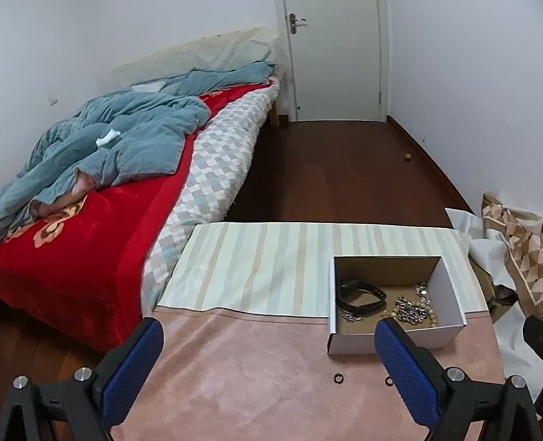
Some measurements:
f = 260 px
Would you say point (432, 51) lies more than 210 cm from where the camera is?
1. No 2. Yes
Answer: 1
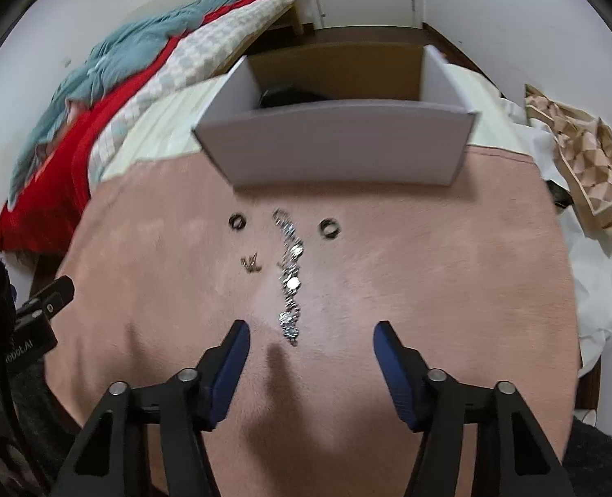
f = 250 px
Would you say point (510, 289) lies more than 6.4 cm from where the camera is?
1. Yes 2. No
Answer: 1
